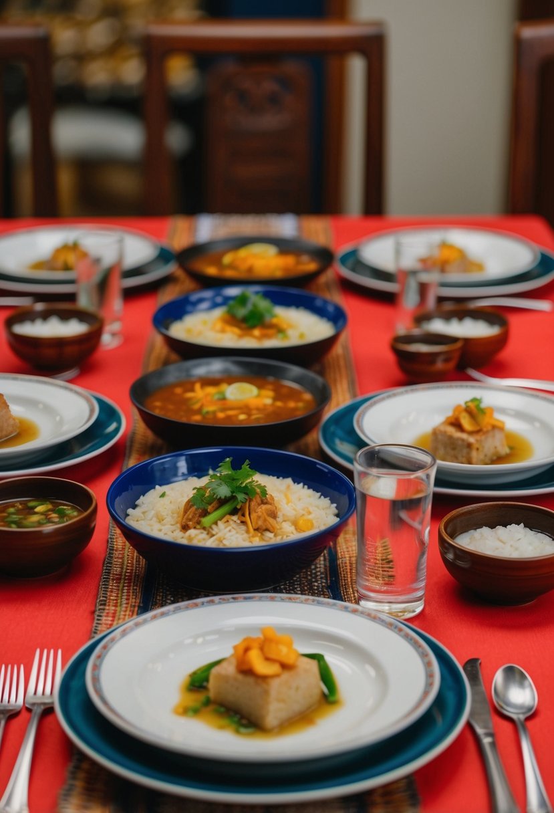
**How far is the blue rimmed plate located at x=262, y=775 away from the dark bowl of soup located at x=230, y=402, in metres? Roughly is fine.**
0.7 metres

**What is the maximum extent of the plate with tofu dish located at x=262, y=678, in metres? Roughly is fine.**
0.3 metres

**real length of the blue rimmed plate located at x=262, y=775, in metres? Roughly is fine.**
0.3 metres

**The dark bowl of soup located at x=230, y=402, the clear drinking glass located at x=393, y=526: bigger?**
The dark bowl of soup

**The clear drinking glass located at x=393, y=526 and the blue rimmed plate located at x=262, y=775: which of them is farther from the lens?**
The clear drinking glass

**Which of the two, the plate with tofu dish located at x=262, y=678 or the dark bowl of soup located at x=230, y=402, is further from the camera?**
The dark bowl of soup

